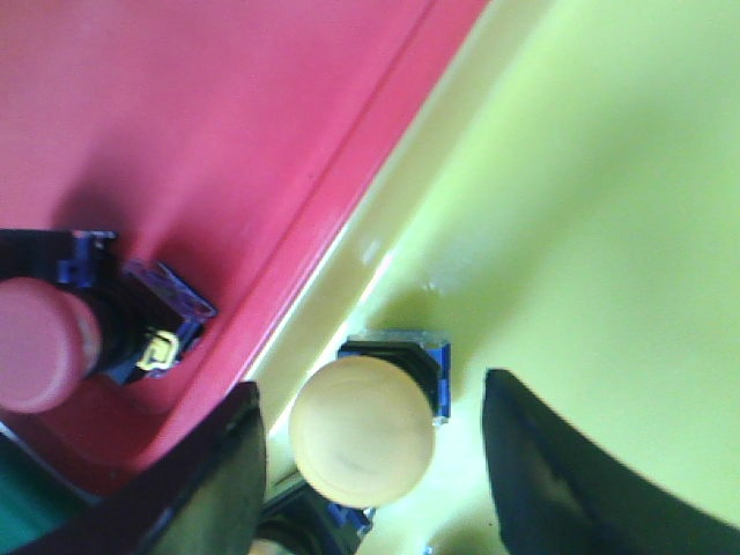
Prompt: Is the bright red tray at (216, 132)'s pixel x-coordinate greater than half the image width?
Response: no

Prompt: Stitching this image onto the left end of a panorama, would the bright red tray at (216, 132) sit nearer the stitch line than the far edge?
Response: no

